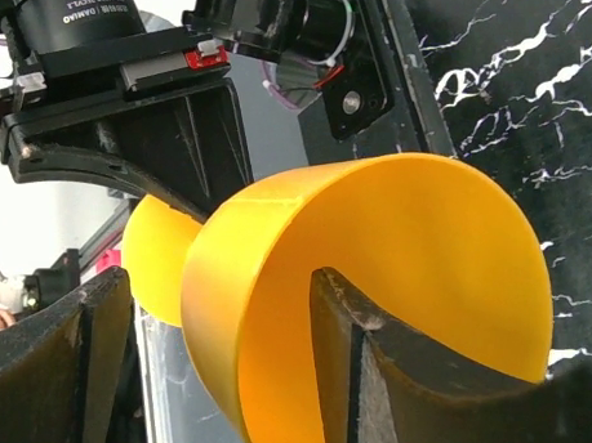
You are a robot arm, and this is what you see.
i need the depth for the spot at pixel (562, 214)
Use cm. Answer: Approx. 35.7 centimeters.
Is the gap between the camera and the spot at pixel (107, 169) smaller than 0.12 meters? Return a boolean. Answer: False
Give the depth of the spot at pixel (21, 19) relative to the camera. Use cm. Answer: Approx. 22.9 centimeters.
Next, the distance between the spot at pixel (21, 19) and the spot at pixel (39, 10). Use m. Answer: Approx. 0.012 meters.
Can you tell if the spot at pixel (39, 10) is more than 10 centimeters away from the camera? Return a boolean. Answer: True
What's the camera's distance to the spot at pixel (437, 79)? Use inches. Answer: Approx. 17.1 inches.
